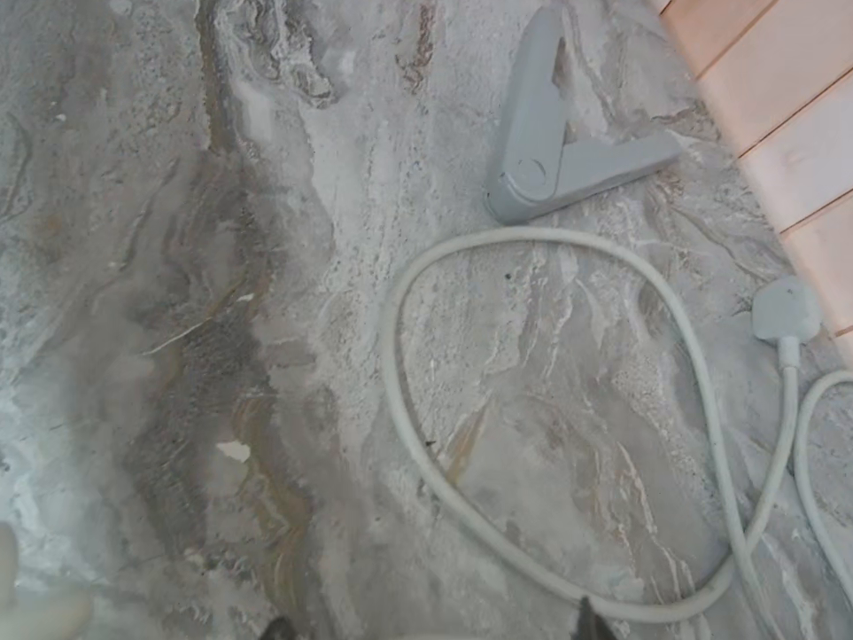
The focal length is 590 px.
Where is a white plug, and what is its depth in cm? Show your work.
Pixel: (783, 308)
Edge pixels: (763, 288), (806, 339)
Size in the image = sqrt((806 - 763)^2 + (339 - 288)^2) = 67 px
Physical size ≈ 3.7 cm
Distance = focal length * physical size / size in the image = 590 * 3.7 / 67 = 32.6 cm
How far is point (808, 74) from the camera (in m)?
0.41
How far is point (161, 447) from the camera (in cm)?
22.8
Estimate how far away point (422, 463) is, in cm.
24.9
